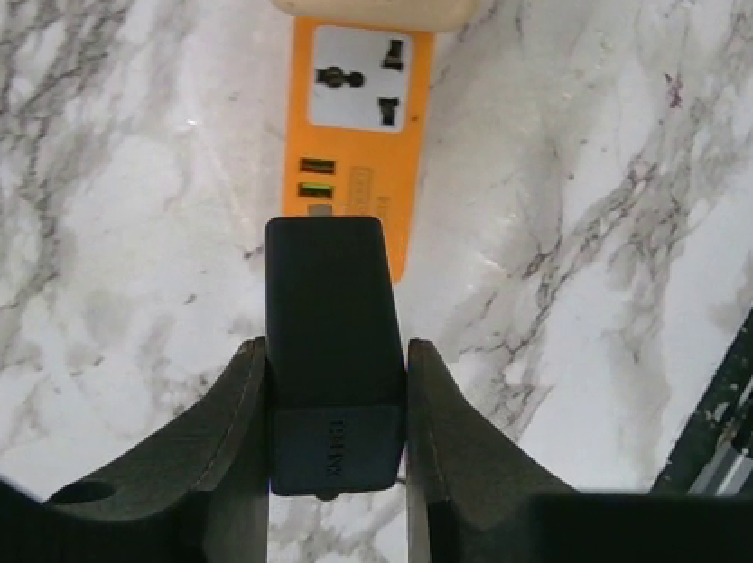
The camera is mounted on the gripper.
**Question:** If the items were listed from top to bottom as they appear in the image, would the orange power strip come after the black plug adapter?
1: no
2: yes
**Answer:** 1

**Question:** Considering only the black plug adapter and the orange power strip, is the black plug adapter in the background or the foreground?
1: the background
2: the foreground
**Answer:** 2

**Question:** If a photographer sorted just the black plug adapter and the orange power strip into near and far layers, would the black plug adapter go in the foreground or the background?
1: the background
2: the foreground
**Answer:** 2

